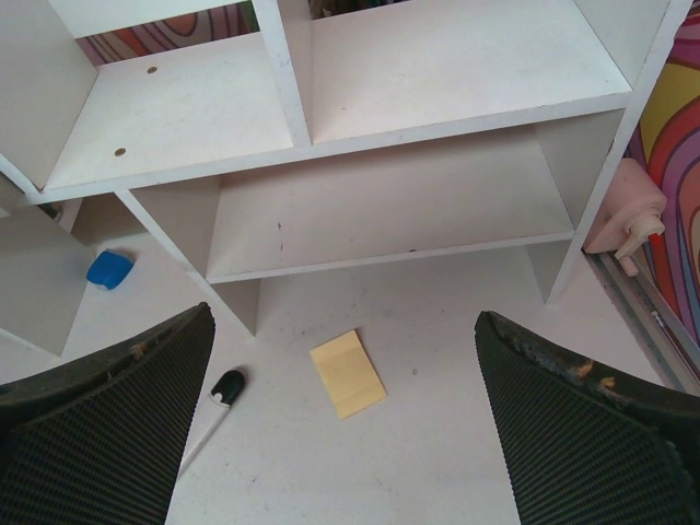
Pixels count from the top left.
The distance from the fingertips to the small yellow sticky note is thirty centimetres.
